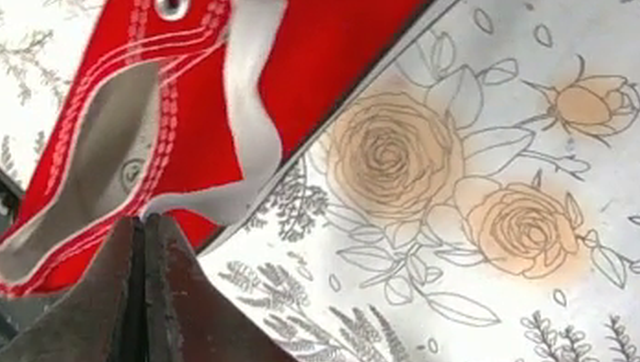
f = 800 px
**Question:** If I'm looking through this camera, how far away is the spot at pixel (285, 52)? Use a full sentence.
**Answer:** From where the picture was taken, the spot at pixel (285, 52) is about 7.9 inches away.

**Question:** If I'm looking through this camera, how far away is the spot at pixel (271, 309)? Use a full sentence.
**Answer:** From where the picture was taken, the spot at pixel (271, 309) is about 10.9 inches away.

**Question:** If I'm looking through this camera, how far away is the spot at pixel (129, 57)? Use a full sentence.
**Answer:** From where the picture was taken, the spot at pixel (129, 57) is about 7.9 inches away.

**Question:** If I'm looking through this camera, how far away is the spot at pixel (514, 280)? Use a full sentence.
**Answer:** From where the picture was taken, the spot at pixel (514, 280) is about 9.6 inches away.

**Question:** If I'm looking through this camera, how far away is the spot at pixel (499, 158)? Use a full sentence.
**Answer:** From where the picture was taken, the spot at pixel (499, 158) is about 9.3 inches away.

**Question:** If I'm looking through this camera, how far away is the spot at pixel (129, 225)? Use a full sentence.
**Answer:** From where the picture was taken, the spot at pixel (129, 225) is about 5.2 inches away.

